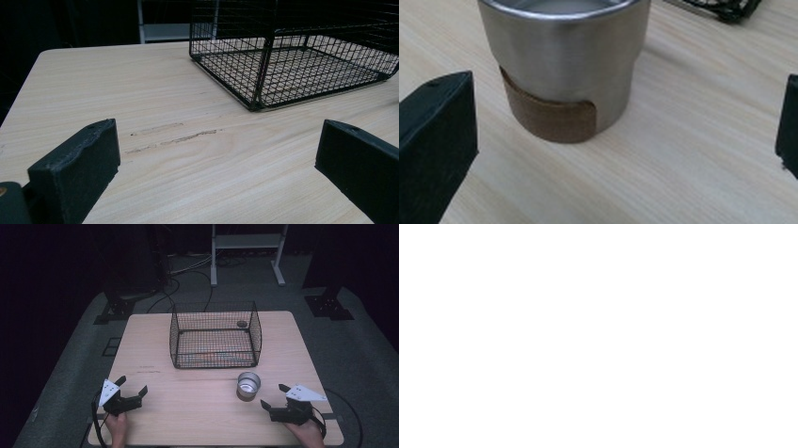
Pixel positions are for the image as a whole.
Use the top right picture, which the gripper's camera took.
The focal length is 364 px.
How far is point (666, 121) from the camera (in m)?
0.192
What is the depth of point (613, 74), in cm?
15.3
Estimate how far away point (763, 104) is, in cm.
20.0
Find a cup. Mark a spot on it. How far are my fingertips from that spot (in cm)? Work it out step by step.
Where the fingertips would meet: at (619, 82), depth ~ 11.2 cm
Cup: at (563, 19), depth ~ 11.8 cm
Forward = object depth - fingertip depth = 11.8 - 11.2 = 0.6 cm
Right of the fingertips ~ -1.8 cm
Down from the fingertips ~ -2.0 cm
Total distance = sqrt(forward**2 + right**2 + down**2) = sqrt(0.6**2 + (-1.8)**2 + (-2.0)**2) = 2.8 cm
